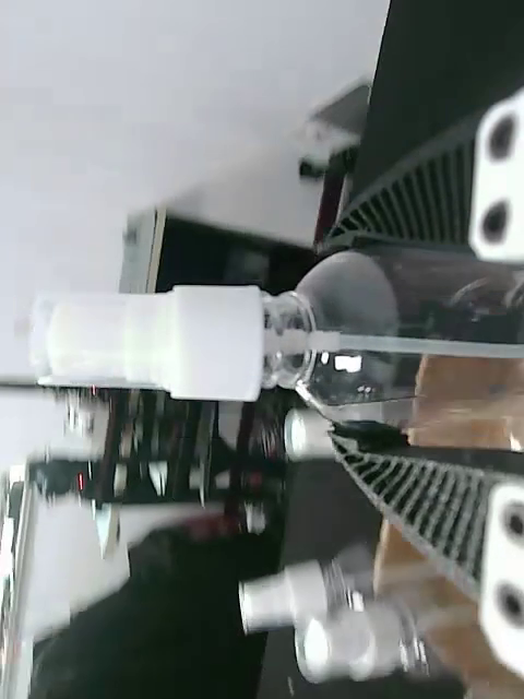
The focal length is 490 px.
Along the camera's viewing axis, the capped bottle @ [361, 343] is 10.8cm out.
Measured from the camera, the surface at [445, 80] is 37.3cm away.
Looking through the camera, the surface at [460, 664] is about 24.8cm away.
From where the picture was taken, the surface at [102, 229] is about 155.8cm away.
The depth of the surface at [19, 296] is 153.8cm.
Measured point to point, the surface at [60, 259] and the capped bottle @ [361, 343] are 159.3cm apart.
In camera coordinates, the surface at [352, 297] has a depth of 11.0cm.
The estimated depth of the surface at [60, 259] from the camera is 153.9cm.
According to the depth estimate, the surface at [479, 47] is 34.6cm from the camera.
